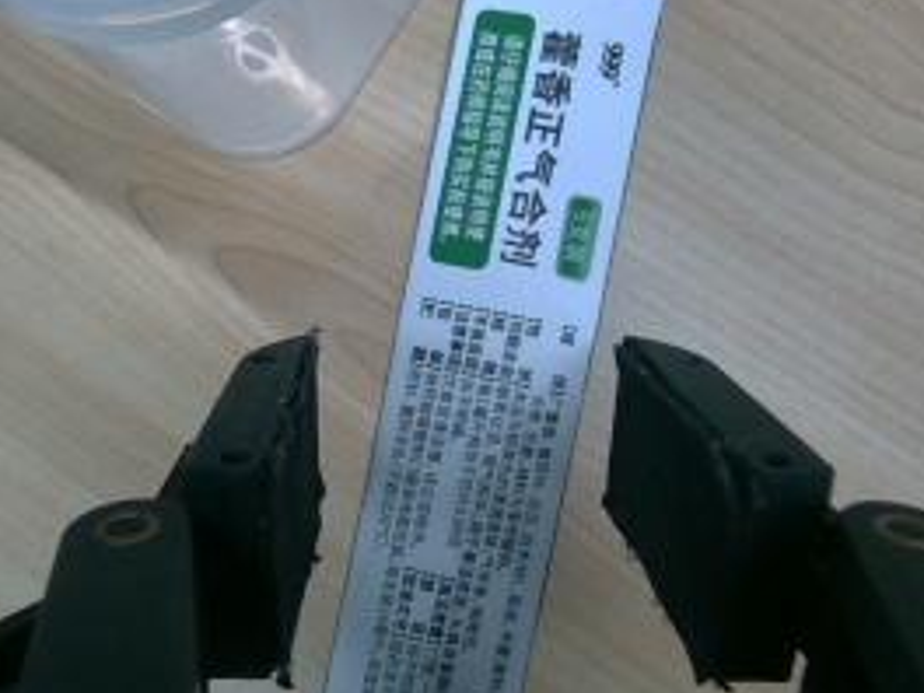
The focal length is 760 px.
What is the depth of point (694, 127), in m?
0.20
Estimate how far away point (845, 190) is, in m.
0.20
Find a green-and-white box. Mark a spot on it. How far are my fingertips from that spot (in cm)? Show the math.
Where the fingertips would meet: pixel (461, 390), depth: about 11.2 cm
Green-and-white box: pixel (554, 36), depth: about 10.6 cm
Ahead = object depth - fingertip depth = 10.6 - 11.2 = -0.6 cm
Right of the fingertips: about 1.3 cm
Down from the fingertips: about -5.0 cm
Straight-line distance = sqrt(ahead^2 + right^2 + down^2) = sqrt((-0.6)^2 + 1.3^2 + (-5.0)^2) = 5.2 cm
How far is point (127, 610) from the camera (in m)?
0.06
